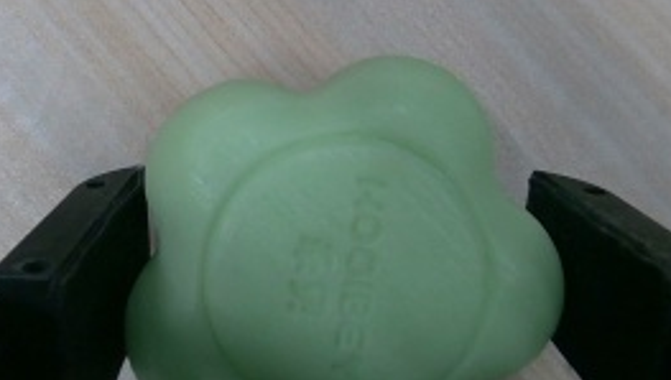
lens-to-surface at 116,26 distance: 103 mm
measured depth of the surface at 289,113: 69 mm
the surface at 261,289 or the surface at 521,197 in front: the surface at 261,289
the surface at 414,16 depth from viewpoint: 111 mm
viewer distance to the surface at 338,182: 66 mm
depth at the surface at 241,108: 69 mm
